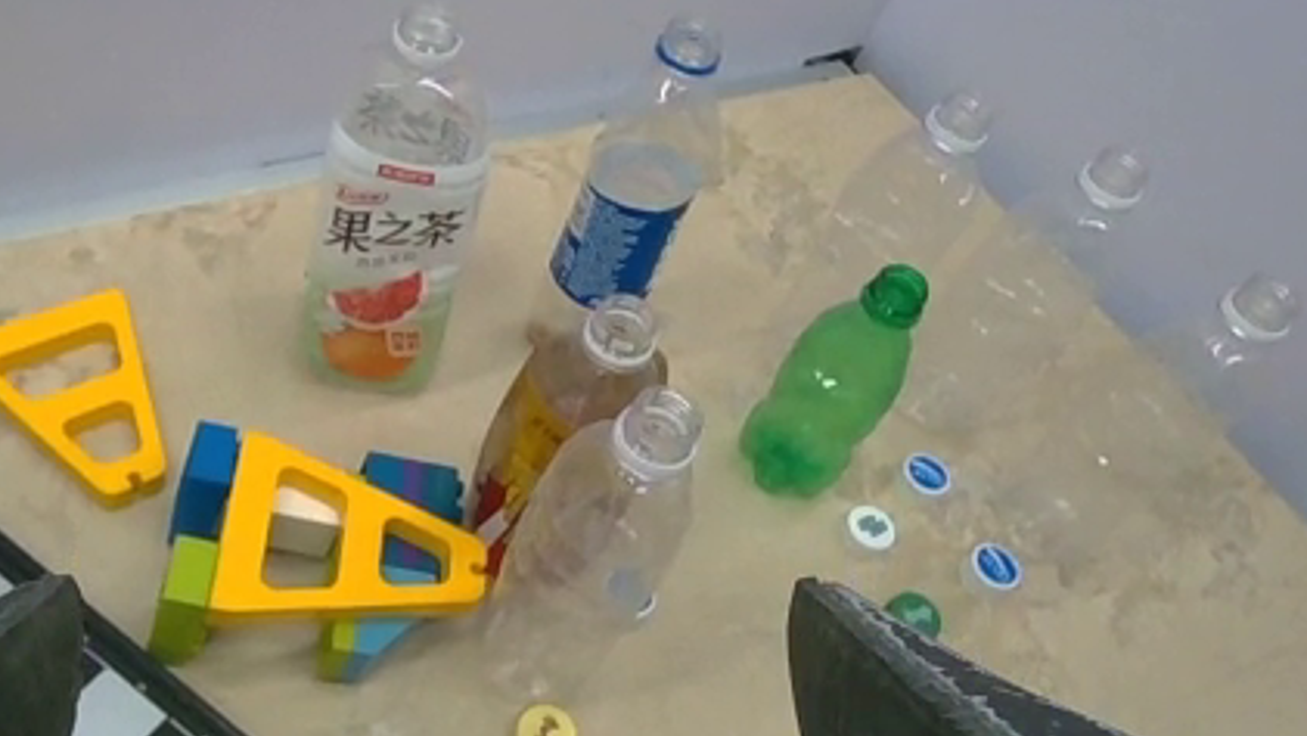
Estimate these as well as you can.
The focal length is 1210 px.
In this photo, the way the green bottle must go, left or right, to reach the yellow cap at (544,731) is left.
In the frame, the yellow cap at (544,731) relative to the green cap at (895,296) is on the left.
Toward the green bottle, the yellow cap at (544,731) must move in the image in this vertical direction: up.
Vertical direction of the yellow cap at (544,731) from the green cap at (895,296) in the frame: down
